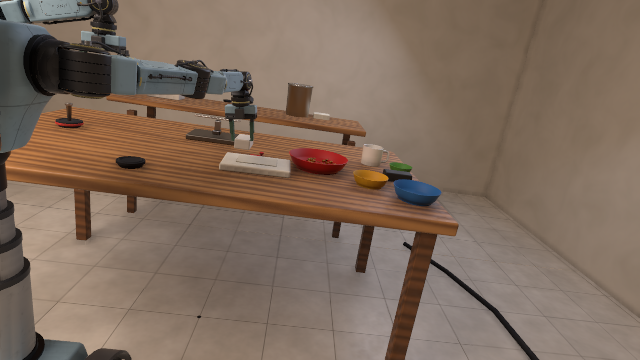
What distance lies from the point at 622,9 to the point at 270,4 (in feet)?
9.600

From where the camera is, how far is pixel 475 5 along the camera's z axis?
3.835 metres

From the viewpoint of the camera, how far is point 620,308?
246.3cm

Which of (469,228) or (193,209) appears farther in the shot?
(469,228)

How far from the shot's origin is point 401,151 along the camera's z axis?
4270 millimetres

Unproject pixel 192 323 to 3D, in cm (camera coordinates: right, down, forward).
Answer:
(-58.4, 65.8, 175.3)

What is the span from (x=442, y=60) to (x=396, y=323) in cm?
324.1

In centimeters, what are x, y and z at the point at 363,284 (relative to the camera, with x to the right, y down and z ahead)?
(26.0, 62.4, 228.2)

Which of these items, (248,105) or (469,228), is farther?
(469,228)

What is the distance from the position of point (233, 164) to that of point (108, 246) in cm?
131.5

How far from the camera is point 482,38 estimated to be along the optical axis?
393.2 centimetres

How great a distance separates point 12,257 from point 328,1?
3.572 metres

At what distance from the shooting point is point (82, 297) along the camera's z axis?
181.0cm

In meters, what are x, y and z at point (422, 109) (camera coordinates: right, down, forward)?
(1.108, -0.762, 4.135)

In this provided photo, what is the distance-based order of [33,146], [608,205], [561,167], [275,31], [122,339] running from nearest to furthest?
[33,146] → [122,339] → [608,205] → [561,167] → [275,31]

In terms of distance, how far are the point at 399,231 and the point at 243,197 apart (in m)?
2.126

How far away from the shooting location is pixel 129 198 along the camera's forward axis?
269.1 cm

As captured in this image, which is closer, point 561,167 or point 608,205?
point 608,205

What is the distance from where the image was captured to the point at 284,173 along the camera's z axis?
146.8 cm

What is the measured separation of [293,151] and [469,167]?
320.8 centimetres

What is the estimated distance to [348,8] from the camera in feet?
12.500

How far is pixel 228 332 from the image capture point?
5.683 feet

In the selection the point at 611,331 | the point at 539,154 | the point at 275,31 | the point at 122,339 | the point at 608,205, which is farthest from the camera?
the point at 275,31
